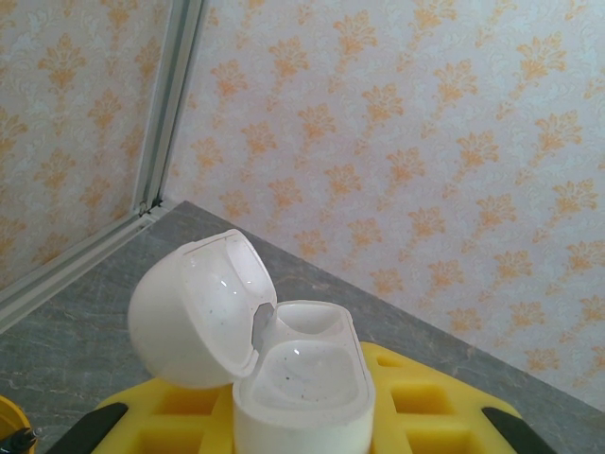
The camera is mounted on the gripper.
viewer distance to the white rounded glossy charging case at x=302, y=388: 6.3 centimetres
distance camera to the point at x=240, y=118: 56.6 centimetres
camera depth of the point at x=345, y=182: 56.7 centimetres
the point at x=297, y=131 observed depth: 55.3 centimetres
camera distance the point at x=504, y=153 minus the point at x=21, y=310: 10.5 centimetres
the point at x=250, y=49 depth value: 52.0 centimetres
